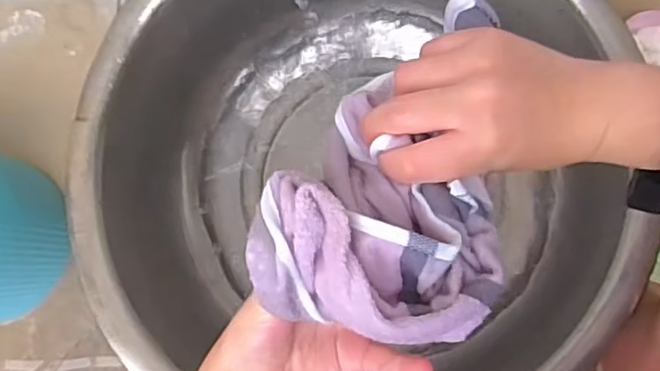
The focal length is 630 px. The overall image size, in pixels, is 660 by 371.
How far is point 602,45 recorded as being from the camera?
1.966ft

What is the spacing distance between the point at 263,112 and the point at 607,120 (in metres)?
0.555

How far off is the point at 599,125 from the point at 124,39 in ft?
1.757

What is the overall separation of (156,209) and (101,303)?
0.118 m

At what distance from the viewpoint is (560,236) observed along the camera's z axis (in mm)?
685

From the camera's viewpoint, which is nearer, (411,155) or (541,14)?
(411,155)

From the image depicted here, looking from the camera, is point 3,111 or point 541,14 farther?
point 3,111

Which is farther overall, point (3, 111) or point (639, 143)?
point (3, 111)

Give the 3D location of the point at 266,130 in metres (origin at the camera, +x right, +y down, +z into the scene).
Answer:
(-0.077, -0.070, 0.809)

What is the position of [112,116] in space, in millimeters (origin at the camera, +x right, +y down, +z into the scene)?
(-227, -73, 688)

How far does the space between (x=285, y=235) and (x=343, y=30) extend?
1.845 feet

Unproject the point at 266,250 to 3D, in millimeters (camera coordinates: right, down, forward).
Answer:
(-27, 29, 283)

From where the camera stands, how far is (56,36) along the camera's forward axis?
2.939 ft

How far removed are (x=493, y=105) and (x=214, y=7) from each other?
0.493m

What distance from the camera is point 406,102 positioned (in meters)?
0.308

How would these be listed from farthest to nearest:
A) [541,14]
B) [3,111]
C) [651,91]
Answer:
[3,111] > [541,14] > [651,91]

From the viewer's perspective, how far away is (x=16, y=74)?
0.898 metres

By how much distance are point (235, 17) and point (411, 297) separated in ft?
1.669

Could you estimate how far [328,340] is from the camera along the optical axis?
0.349m

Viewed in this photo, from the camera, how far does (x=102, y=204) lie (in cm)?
67.8

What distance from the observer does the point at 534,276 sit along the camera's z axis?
2.270 feet

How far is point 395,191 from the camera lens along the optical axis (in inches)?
12.42

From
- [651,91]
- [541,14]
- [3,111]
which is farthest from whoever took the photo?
[3,111]
